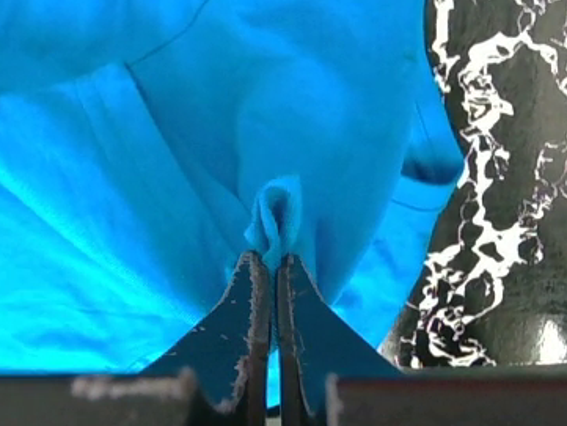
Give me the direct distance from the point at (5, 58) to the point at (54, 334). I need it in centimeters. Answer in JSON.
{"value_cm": 19.2}
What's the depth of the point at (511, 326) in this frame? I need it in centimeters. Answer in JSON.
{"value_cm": 38.8}
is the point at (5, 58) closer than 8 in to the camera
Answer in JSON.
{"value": false}
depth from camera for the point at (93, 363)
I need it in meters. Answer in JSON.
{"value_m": 0.418}
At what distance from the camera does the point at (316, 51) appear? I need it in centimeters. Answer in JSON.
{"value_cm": 28.5}
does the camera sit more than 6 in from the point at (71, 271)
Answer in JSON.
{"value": true}
